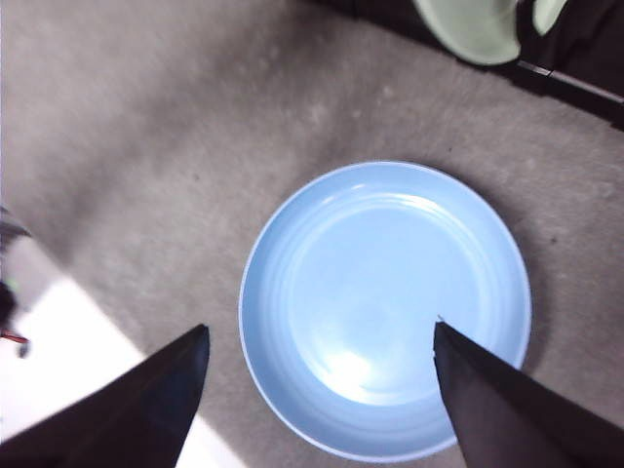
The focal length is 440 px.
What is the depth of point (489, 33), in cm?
28.7
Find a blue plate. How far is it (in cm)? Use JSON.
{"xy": [385, 307], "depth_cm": 30.9}
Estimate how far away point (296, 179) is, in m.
0.372
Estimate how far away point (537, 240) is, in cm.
29.2
